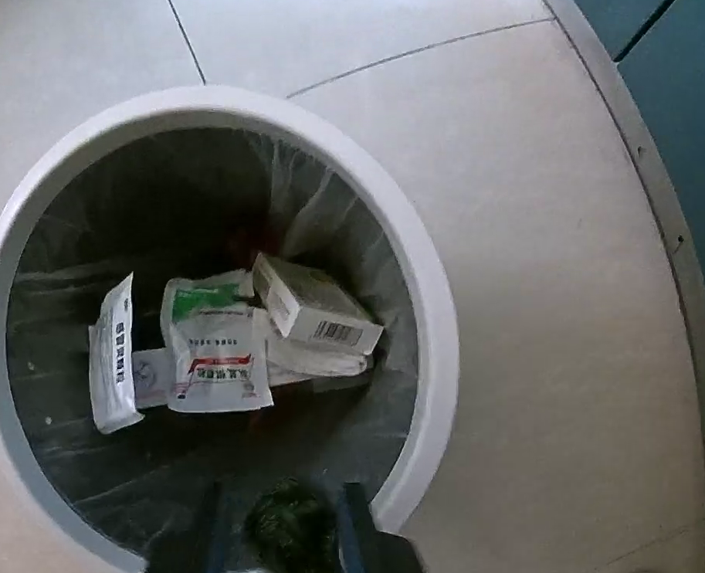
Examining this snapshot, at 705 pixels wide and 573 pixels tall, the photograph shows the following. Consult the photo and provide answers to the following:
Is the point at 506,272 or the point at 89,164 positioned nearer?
the point at 89,164

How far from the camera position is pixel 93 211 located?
215 mm

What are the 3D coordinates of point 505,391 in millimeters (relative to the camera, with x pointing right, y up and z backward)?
(132, -85, -389)

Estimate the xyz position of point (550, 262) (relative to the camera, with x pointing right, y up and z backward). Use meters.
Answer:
(0.169, 0.025, -0.385)

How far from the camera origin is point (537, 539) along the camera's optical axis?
38.2 cm

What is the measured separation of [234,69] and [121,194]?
25.8 centimetres

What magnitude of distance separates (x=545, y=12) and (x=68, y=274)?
0.458 m

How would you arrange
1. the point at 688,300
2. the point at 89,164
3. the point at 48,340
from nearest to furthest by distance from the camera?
the point at 89,164 < the point at 48,340 < the point at 688,300

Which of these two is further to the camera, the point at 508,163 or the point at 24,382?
the point at 508,163

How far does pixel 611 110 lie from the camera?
37.4 cm

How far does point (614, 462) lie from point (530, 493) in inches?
3.44

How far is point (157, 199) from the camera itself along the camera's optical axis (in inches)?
9.17

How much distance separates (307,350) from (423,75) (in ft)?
0.932

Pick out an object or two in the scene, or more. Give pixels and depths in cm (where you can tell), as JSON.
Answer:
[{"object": "dark green crumpled wad", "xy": [294, 535], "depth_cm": 10.8}, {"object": "small carton", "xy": [317, 307]}]

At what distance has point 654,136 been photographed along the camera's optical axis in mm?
354

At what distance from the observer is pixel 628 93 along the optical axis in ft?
1.209

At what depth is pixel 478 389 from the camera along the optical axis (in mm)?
391

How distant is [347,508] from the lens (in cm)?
10.0
